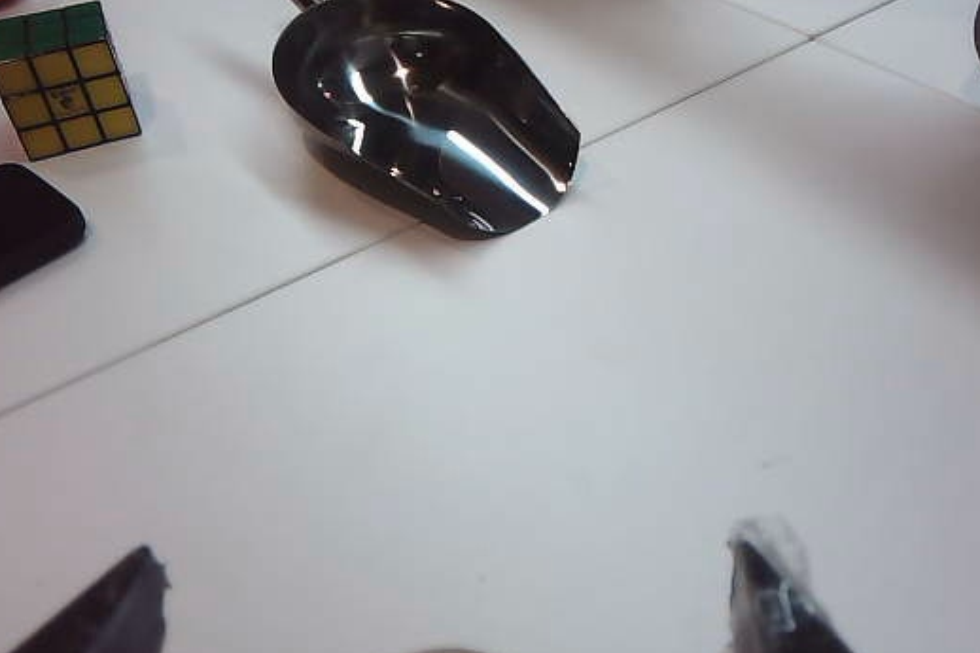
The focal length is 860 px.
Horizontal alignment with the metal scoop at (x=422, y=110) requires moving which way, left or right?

From what I can see, left.

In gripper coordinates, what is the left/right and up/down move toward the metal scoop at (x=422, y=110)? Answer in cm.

Move 5.4 cm left and 10.2 cm down.

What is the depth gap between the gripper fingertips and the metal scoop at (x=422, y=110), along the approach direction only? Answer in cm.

34.4 cm.

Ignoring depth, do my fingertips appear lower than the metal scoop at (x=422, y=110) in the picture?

Yes.

